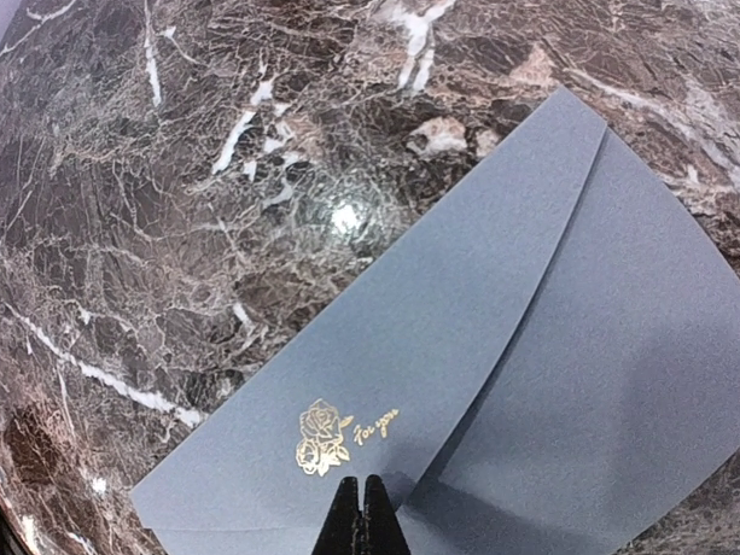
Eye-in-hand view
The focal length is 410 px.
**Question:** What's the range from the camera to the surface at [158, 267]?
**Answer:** ~0.144 m

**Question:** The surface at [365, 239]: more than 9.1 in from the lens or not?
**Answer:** No

